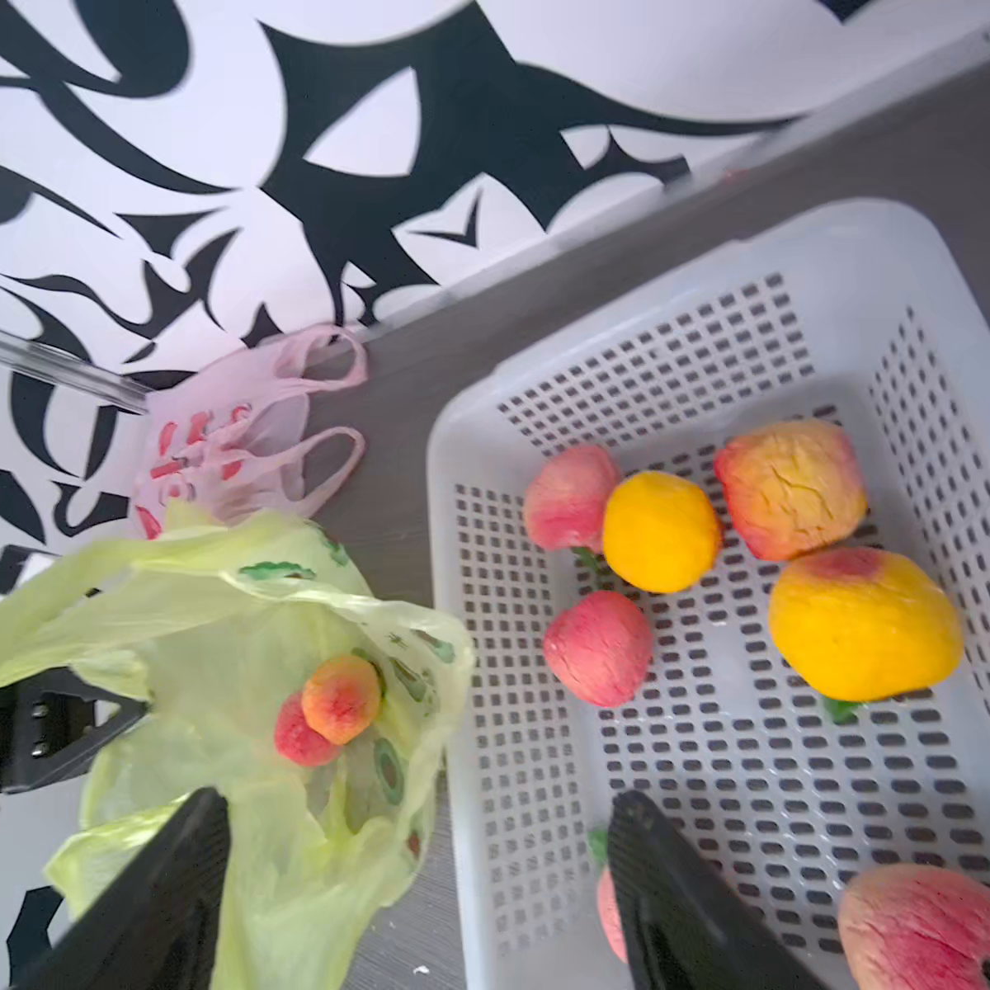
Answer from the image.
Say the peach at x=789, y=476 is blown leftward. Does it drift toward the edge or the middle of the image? The middle
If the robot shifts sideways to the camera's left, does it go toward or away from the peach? Away from
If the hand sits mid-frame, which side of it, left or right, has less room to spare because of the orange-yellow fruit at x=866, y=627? Right
